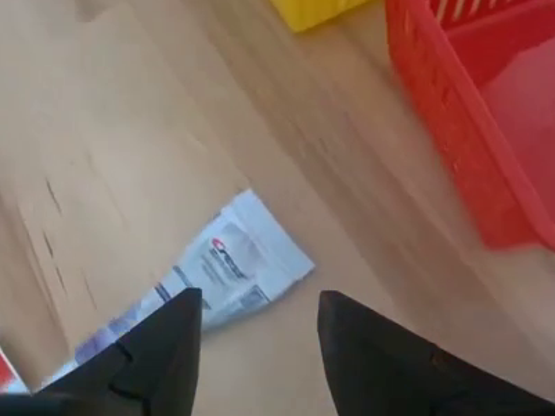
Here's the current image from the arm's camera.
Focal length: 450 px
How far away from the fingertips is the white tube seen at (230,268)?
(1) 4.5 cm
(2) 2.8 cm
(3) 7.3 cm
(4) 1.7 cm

1

